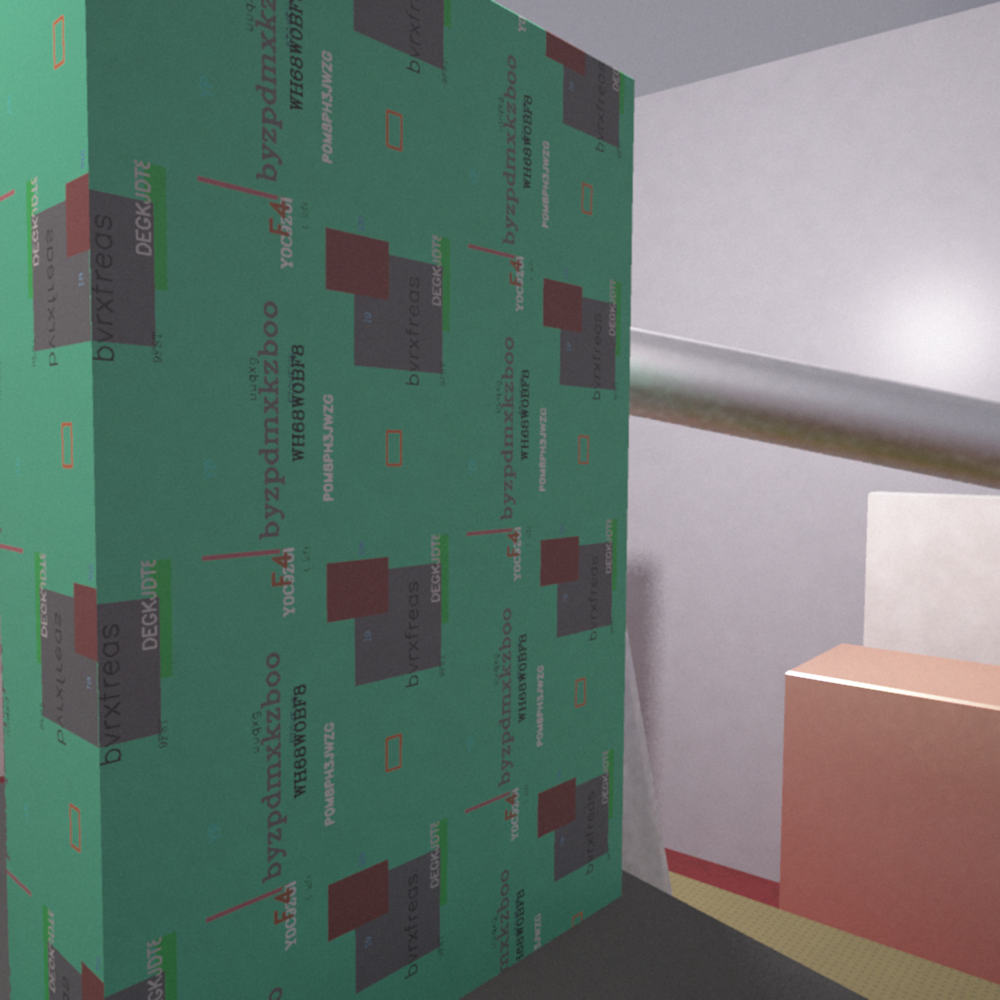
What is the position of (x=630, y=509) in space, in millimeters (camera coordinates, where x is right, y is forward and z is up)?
(443, 2964, -32)

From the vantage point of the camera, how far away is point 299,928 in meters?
0.217

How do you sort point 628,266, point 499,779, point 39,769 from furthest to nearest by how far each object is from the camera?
point 628,266 → point 499,779 → point 39,769

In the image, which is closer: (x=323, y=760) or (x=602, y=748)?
(x=323, y=760)

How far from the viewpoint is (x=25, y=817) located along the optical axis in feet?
0.689

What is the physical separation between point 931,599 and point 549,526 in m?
1.599

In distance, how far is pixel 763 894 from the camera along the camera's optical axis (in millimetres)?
2632

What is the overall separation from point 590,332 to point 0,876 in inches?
11.89

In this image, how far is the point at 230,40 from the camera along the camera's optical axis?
193 millimetres

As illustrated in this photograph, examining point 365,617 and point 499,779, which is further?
point 499,779

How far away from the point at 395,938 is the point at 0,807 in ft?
0.835

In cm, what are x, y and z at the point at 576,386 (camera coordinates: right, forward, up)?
(2.5, 28.9, 3.8)

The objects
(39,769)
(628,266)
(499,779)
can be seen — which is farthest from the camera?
(628,266)

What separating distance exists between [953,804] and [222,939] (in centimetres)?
125.9

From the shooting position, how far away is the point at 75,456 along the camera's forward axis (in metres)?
0.182

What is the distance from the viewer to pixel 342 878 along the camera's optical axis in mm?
227

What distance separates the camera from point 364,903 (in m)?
0.232

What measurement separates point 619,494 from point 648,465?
8.689 feet

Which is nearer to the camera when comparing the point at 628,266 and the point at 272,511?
the point at 272,511

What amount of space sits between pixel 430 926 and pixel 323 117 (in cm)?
22.0

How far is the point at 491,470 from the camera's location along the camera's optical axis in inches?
10.27

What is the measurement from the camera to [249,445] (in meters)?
0.201

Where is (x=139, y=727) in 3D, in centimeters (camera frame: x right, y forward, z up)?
(-7.6, 18.5, -4.8)
